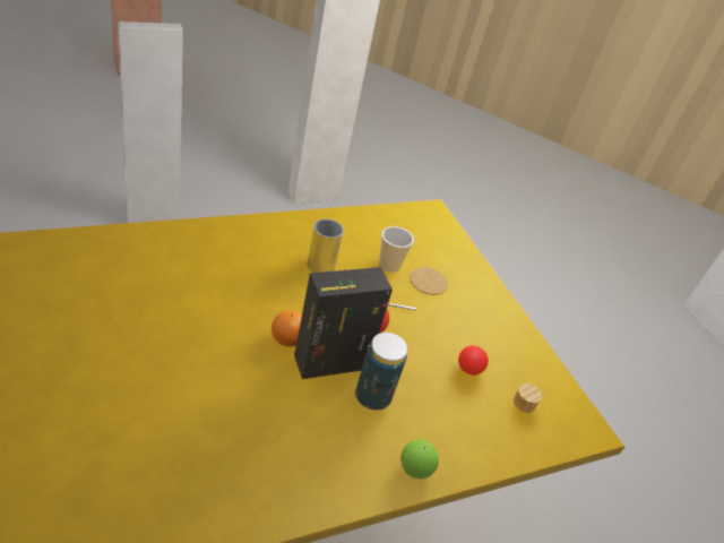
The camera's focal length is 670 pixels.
Comparing the cup at 394,253 and the box at 341,320, the smaller distance from the camera belongs to the box.
Relative to the camera, the cylinder at 527,397 sits at a depth of 1.36 meters.
From where the picture was taken, the jar at 381,371 is about 1.22 meters away.
The range from the camera to the spot at 391,306 is 1.53 meters.
